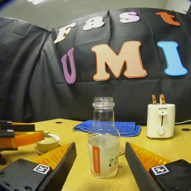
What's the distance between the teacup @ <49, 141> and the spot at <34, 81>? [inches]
43.1 in
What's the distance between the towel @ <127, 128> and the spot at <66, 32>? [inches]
49.7 in
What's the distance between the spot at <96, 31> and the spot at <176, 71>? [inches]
30.5 in
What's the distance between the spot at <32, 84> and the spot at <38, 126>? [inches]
29.5 in
